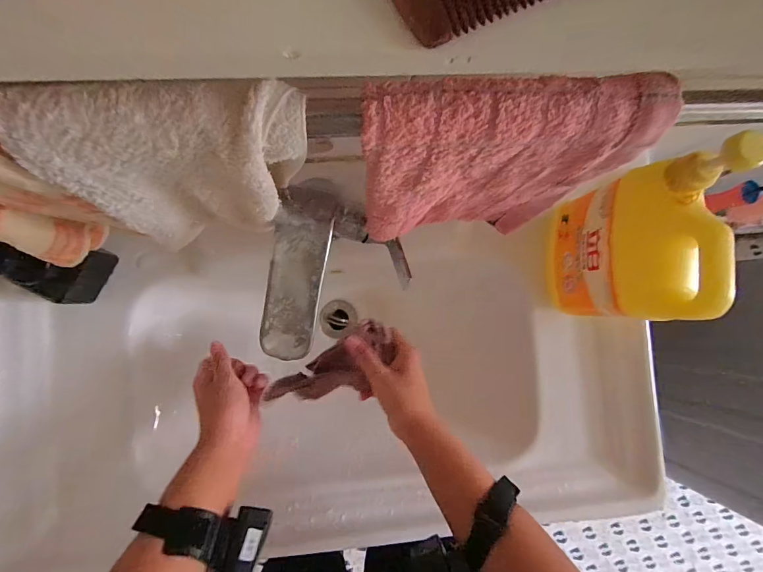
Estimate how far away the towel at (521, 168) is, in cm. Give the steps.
Opposite edges: (360, 132), (681, 110)
Real size ≈ 23.9 cm
Size in the image = sqrt((681 - 360)^2 + (132 - 110)^2) = 322 px
Focal length ≈ 380 px
Depth = focal length * real size / size in the image = 380 * 23.9 / 322 = 28.2 cm
